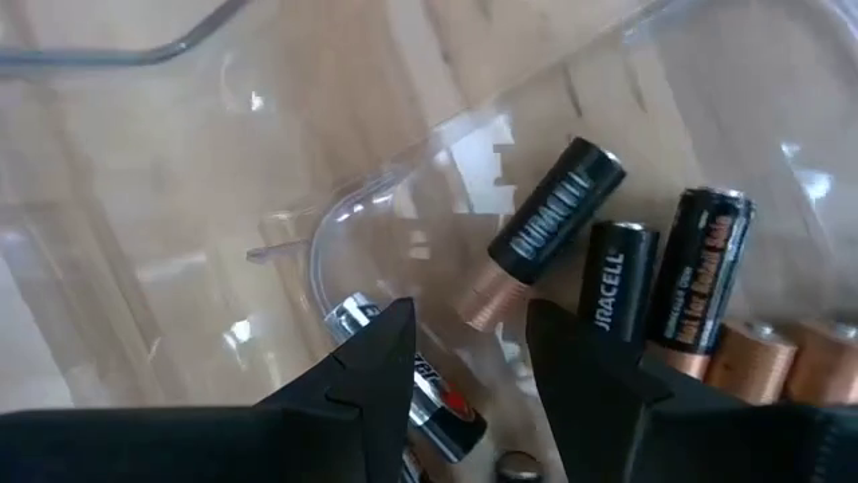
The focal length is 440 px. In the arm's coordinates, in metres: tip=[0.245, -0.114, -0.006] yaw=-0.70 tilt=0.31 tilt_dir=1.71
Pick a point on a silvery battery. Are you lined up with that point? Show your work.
Silvery battery: at (428, 389)
Spot straight below the gripper: (480, 316)
Error right in the picture: about -0.013 m
Error up in the picture: about -0.020 m
Picture right, in the arm's axes = (cos(yaw), sin(yaw)) = (cos(-0.70), sin(-0.70)) = (0.765, -0.644)
Picture up, in the arm's axes = (-sin(yaw), cos(yaw)) = (0.644, 0.765)
Move = error right * picture right + error up * picture up = -0.013 * (0.765, -0.644) + (-0.020) * (0.644, 0.765) = (-0.023, -0.007) m
Goal = tip + move = (0.245, -0.114) + (-0.023, -0.007) = (0.222, -0.121) m
Distance to move = sqrt((-0.023)^2 + (-0.007)^2) = 0.024 m
Lined up (within 0.02 m)? 0.024 >= 0.02, so no
